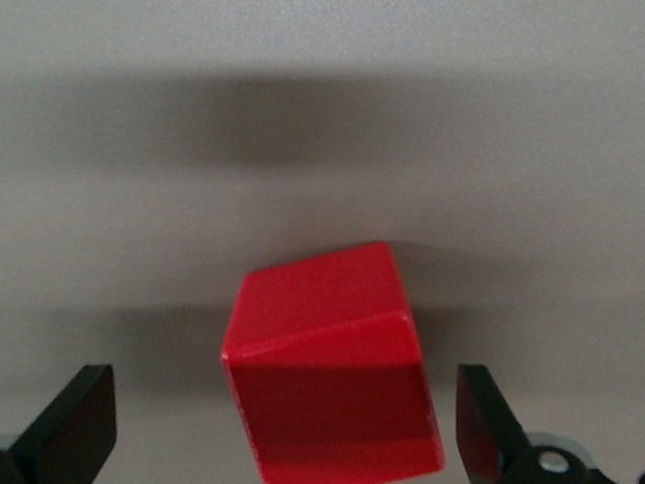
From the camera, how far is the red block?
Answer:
15 cm
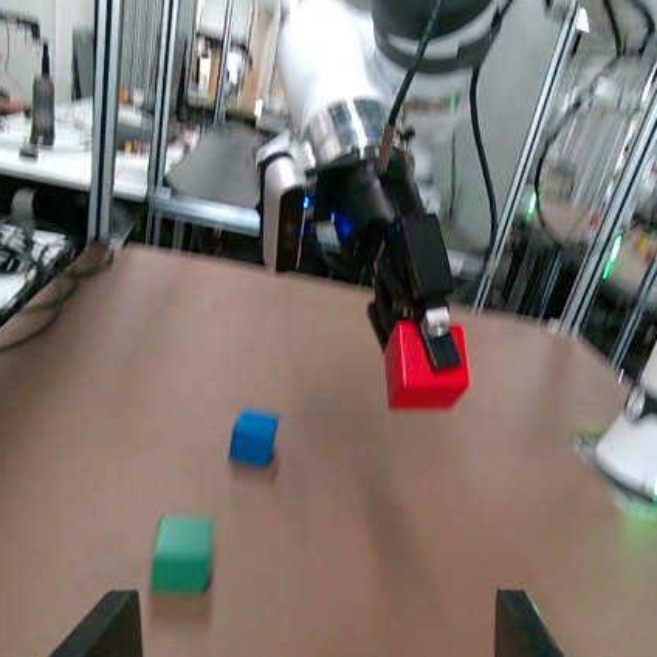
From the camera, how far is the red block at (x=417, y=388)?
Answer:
48 cm
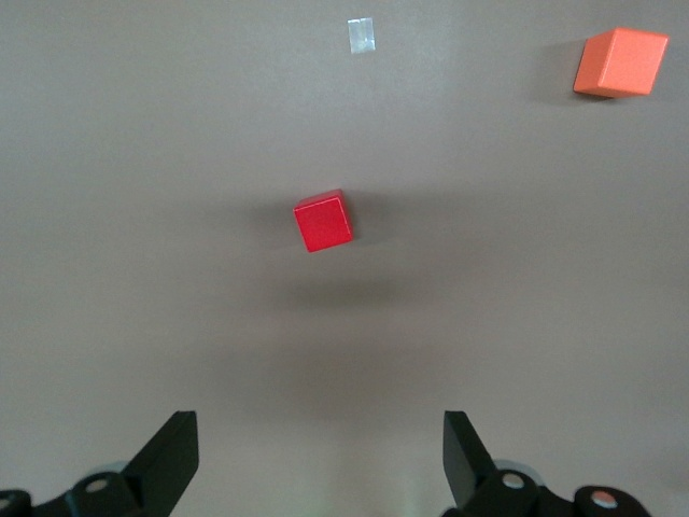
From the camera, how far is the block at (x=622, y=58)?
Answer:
37 cm
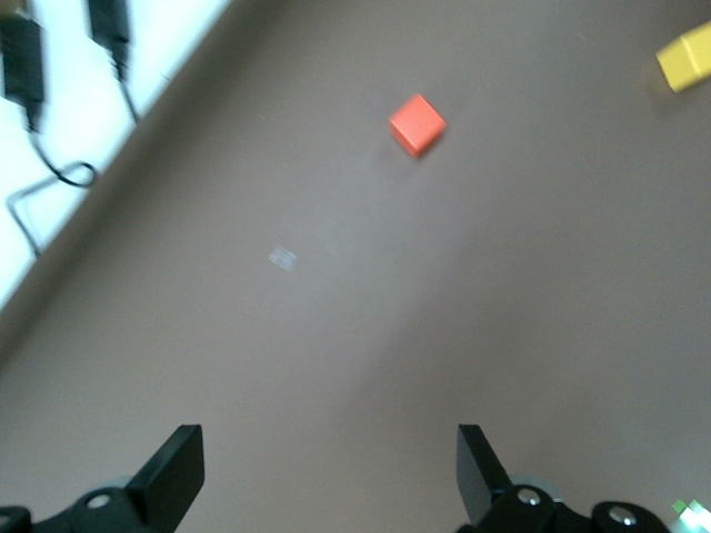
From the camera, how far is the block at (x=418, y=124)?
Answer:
53 cm
